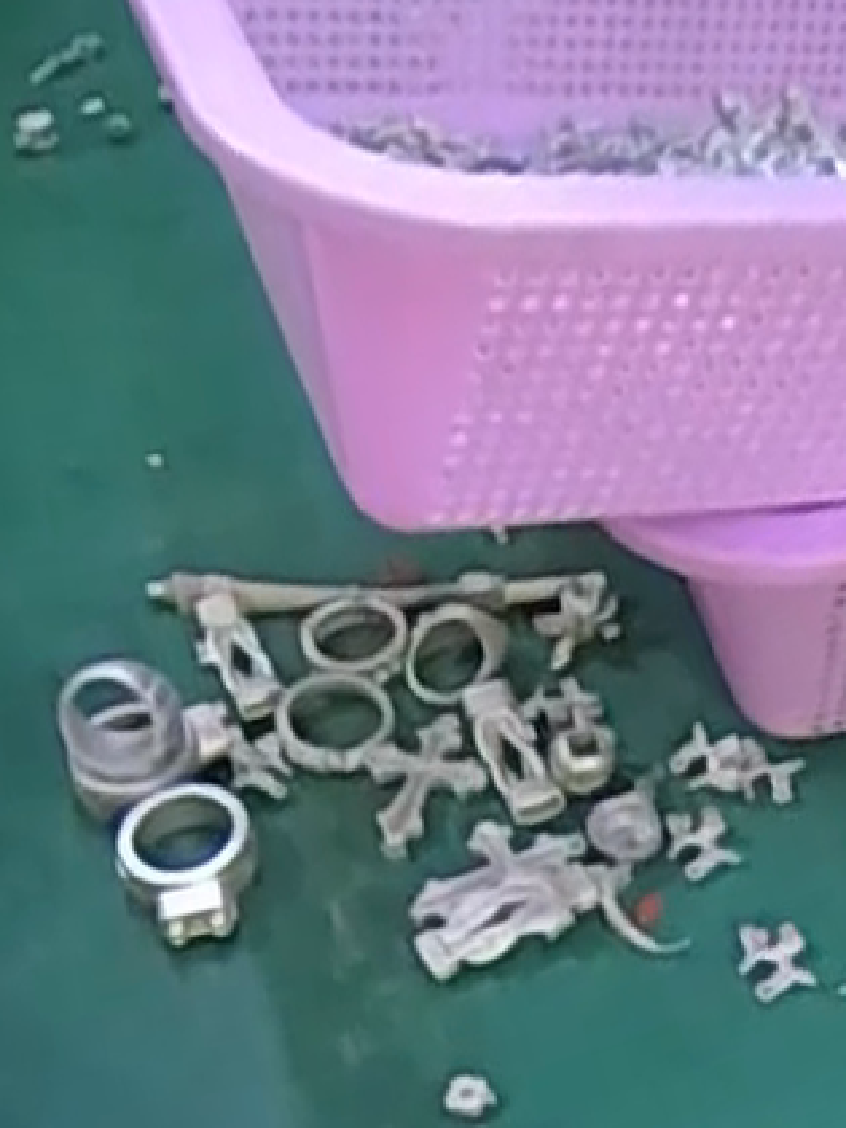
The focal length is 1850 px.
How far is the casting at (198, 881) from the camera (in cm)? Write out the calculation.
Edges: (183, 782), (183, 948)
Physical span ≈ 3.2 cm
Apparent span = 948 - 782 = 166 px
Distance = focal length · physical span / apparent span = 1850 · 3.2 / 166 = 35.7 cm
